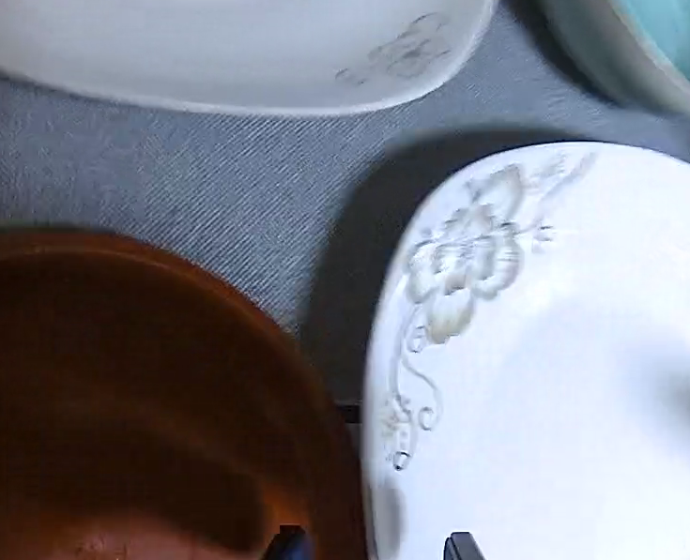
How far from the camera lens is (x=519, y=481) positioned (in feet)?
0.704

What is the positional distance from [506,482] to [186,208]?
12.7 cm

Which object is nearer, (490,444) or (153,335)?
(153,335)

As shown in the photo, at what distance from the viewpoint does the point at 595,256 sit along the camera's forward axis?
9.37 inches

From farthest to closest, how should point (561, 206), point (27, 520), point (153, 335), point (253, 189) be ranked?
point (561, 206) > point (253, 189) > point (153, 335) > point (27, 520)

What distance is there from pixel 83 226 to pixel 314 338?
6.9cm

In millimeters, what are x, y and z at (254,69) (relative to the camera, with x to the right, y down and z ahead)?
(-23, -54, 174)

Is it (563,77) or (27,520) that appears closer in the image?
(27,520)

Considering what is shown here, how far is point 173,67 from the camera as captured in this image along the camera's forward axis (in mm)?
163

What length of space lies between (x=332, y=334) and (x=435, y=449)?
0.045 meters

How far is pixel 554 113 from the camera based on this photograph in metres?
0.249

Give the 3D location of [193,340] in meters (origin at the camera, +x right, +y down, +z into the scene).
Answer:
(-0.038, 0.015, 0.173)

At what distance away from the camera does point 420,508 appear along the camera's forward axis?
0.191m

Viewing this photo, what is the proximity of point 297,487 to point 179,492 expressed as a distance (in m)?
0.031

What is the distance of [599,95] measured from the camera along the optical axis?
262 mm

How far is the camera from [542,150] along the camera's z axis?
21.0 cm

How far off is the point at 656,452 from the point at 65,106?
0.234m

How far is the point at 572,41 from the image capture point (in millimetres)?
241

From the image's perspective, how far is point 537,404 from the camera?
222mm

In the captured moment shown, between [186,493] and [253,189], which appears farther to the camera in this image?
[253,189]

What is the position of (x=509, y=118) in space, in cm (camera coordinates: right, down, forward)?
(5.6, -5.7, 23.8)

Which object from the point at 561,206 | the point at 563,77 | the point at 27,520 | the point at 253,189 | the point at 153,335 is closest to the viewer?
the point at 27,520
